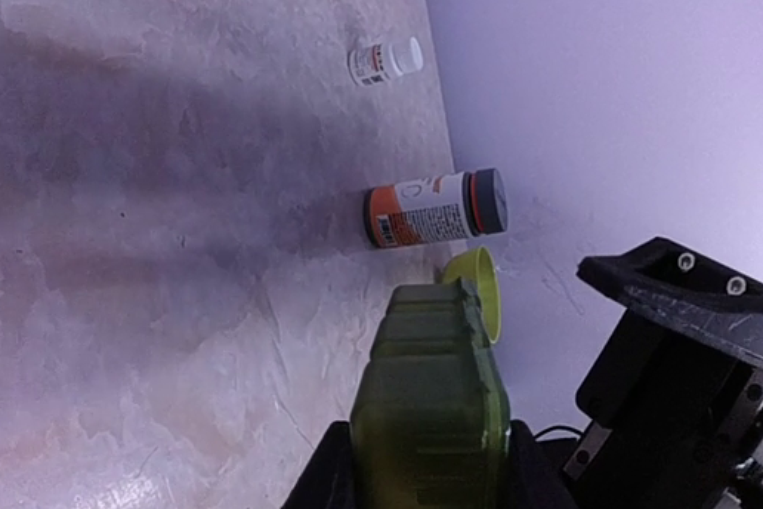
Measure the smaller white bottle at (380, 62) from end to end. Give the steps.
Actual size ≈ 6.4 cm
Edges: (349, 71), (420, 53)
Size in pixels = √((420 − 349)² + (71 − 53)²) = 73 px
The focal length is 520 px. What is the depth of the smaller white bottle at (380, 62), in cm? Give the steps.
Distance from the camera = focal length × actual size ÷ size in pixels = 520 × 6.4 ÷ 73 = 45.6 cm
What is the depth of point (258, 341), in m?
0.261
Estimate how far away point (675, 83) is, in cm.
72.6
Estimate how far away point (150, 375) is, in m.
0.185
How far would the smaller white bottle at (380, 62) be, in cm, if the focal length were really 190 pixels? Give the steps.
Distance from the camera = focal length × actual size ÷ size in pixels = 190 × 6.4 ÷ 73 = 16.7 cm
